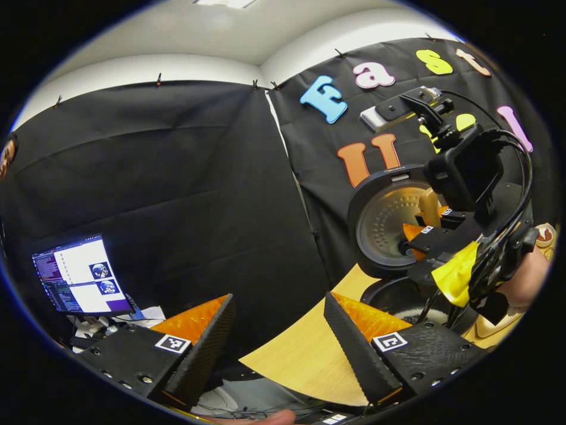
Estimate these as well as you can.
The surface at <196, 210> sits 77 centimeters from the camera.
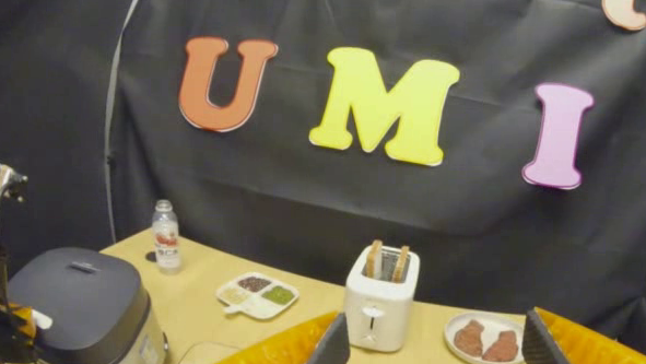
The surface at <469, 39> sits 82 centimeters from the camera.
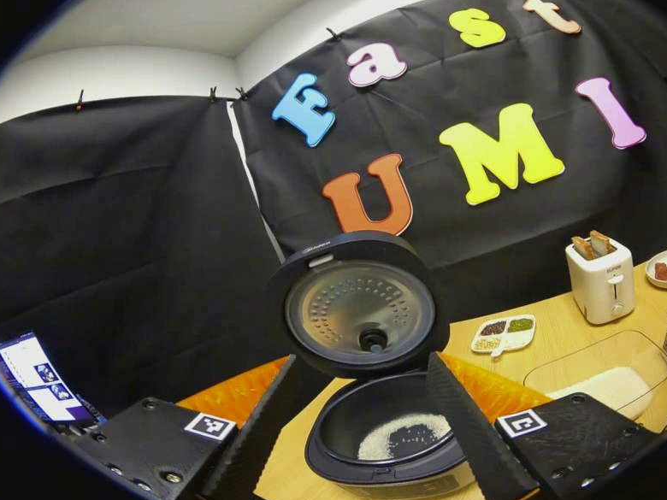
The surface at <222, 71> sits 151 centimeters from the camera.
